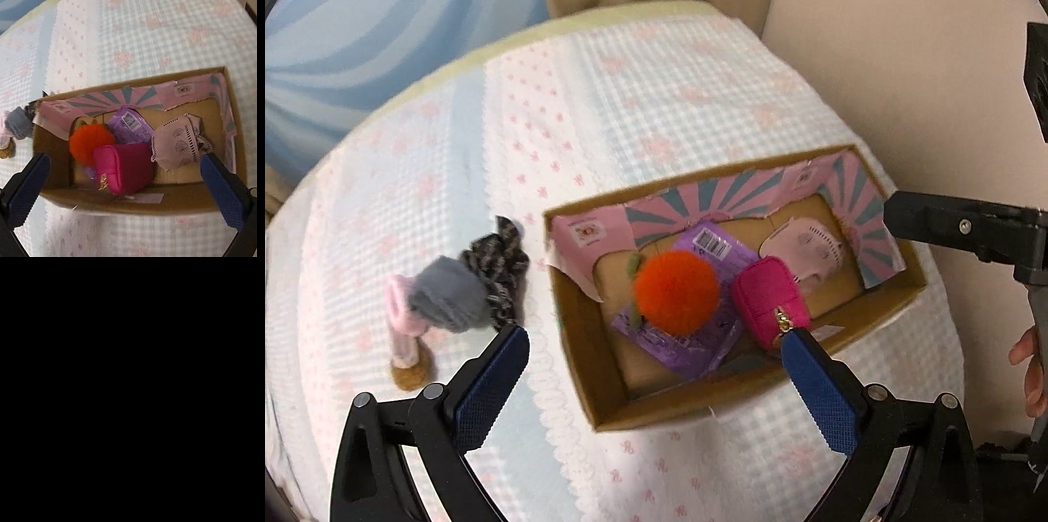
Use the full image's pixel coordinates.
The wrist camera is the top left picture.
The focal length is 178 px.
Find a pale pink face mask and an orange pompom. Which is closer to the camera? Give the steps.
Pale pink face mask: at (177, 144), depth: about 22.2 cm
Orange pompom: at (89, 142), depth: about 25.4 cm
Compare the depths: 22.2 < 25.4
Answer: pale pink face mask
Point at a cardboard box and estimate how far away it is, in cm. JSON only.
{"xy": [181, 204], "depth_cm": 16.5}
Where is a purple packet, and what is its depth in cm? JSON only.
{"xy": [130, 124], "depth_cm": 29.6}
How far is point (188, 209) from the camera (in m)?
0.149
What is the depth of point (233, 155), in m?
0.162
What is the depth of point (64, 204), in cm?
20.6
